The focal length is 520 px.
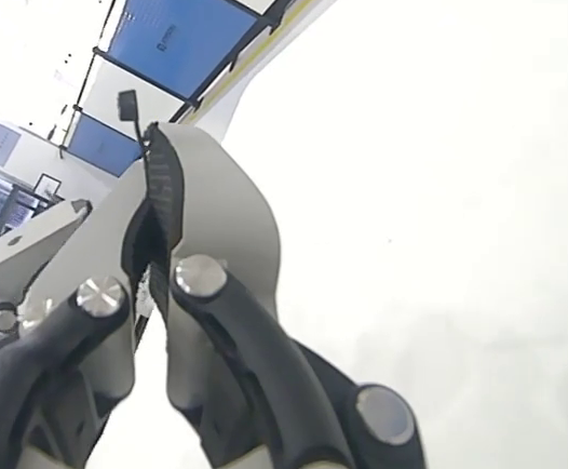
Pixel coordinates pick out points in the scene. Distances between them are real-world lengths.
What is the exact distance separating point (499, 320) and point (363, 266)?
9.0 centimetres

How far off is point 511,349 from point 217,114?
3.497 m

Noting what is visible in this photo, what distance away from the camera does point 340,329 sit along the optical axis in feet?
0.971

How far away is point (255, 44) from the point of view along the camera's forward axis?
342.4 cm

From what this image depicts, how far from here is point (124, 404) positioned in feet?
1.774

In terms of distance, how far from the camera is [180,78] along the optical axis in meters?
3.963

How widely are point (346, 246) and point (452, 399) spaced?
11.7 cm

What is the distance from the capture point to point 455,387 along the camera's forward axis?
22.5 centimetres

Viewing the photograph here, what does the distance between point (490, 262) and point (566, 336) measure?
43 mm

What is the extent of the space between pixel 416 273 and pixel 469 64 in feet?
0.407

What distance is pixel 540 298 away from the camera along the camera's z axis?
211mm

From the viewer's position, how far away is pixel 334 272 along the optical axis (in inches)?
12.69

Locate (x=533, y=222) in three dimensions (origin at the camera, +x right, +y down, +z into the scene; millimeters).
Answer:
(95, -9, 225)

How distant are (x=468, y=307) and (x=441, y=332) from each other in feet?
0.052

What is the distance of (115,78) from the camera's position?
4.043 m

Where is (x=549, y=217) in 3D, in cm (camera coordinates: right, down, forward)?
(9.8, -1.0, 22.1)

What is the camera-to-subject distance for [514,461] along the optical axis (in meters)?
0.196

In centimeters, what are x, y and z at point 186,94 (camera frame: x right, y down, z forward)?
(-84.0, -126.3, 414.2)
